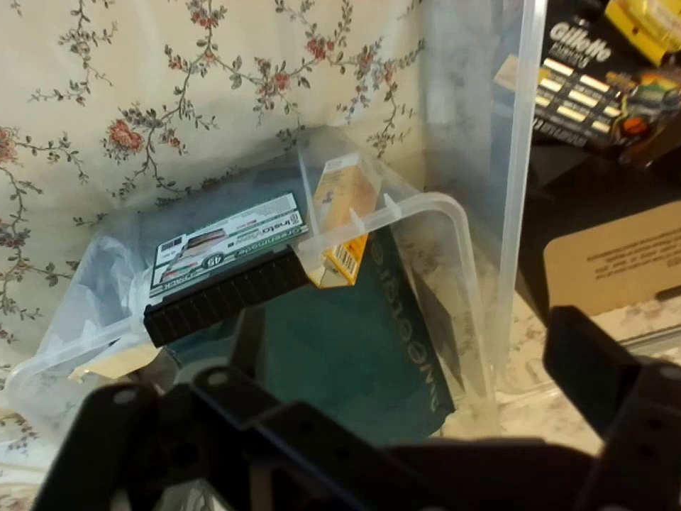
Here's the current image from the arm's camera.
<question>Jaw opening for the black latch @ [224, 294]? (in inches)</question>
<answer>My estimate is 1.4 in.</answer>
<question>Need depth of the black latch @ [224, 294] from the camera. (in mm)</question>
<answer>Roughly 386 mm.</answer>
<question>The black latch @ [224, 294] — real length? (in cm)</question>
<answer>around 12.5 cm</answer>
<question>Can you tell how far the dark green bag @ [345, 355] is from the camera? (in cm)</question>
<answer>About 52.4 cm.</answer>
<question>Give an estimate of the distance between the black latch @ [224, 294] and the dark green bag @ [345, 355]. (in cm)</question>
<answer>roughly 18.3 cm</answer>
